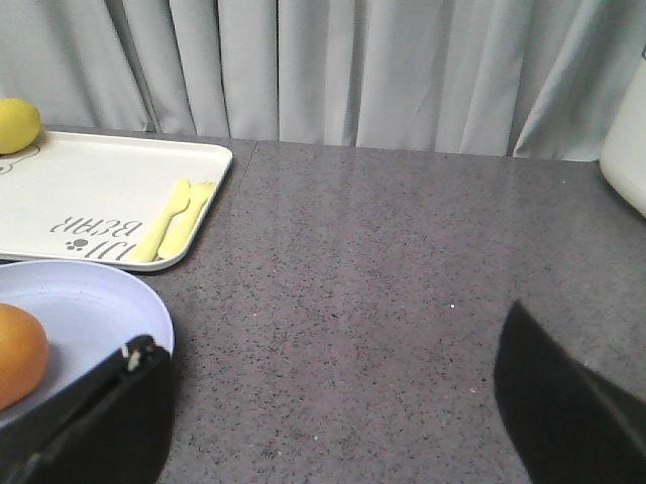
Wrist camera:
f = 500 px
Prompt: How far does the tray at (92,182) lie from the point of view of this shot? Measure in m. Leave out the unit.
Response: 0.588

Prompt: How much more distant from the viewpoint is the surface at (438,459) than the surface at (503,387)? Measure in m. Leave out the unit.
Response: 0.208

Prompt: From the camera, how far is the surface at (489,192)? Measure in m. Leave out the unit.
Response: 0.626

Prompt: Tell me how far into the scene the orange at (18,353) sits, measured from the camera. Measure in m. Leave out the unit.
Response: 0.317

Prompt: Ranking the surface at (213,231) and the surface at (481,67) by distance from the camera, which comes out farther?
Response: surface at (481,67)

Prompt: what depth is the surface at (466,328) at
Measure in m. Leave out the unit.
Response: 0.420

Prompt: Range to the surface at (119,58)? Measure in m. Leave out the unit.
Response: 0.658

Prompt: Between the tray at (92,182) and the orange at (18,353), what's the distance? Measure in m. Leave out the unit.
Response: 0.313

